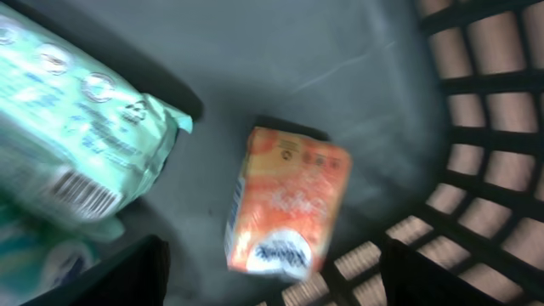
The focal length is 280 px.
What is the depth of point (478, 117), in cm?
14.2
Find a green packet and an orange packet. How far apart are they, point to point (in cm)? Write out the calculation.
Green packet: pixel (89, 131), depth ≈ 11.9 cm
Orange packet: pixel (295, 169), depth ≈ 13.8 cm
Gap in the image plane ≈ 9.3 cm
Depth gap = 13.8 - 11.9 = 1.9 cm
Straight-line distance = √(gap in the image plane² + depth gap²) = √(9.3² + 1.9²) = 9.5 cm
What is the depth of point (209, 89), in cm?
14.6
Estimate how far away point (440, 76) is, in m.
0.150
